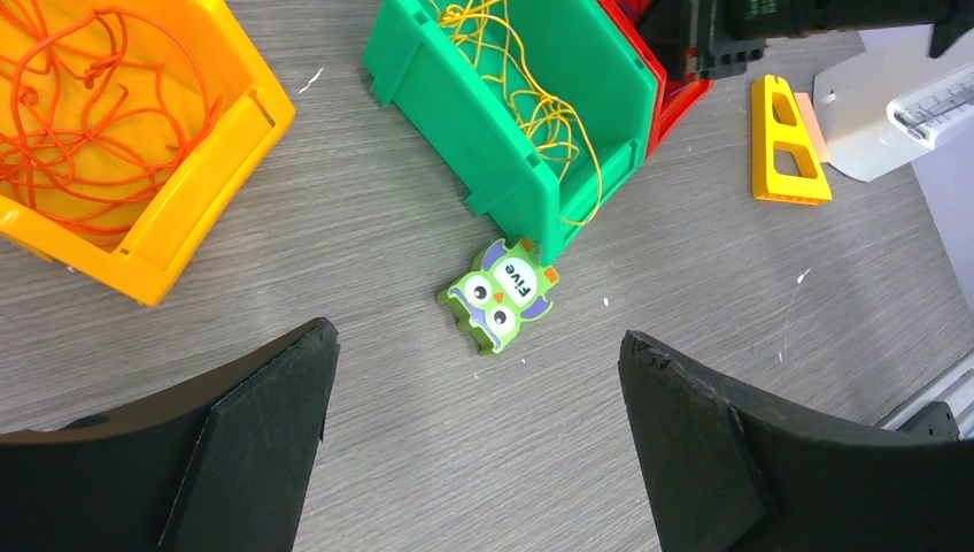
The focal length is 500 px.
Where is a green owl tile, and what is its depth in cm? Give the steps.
Pixel: (495, 299)
Edges: (474, 260), (526, 321)
Size in pixels = √((526 - 474)² + (321 - 260)²) = 80 px
True size ≈ 4.9 cm
Distance from the camera = focal length · true size / size in pixels = 500 · 4.9 / 80 = 30.6 cm
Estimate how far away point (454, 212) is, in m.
0.318
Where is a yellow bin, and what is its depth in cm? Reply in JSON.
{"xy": [137, 263], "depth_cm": 20.2}
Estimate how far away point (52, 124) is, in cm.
23.3
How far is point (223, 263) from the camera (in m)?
0.255
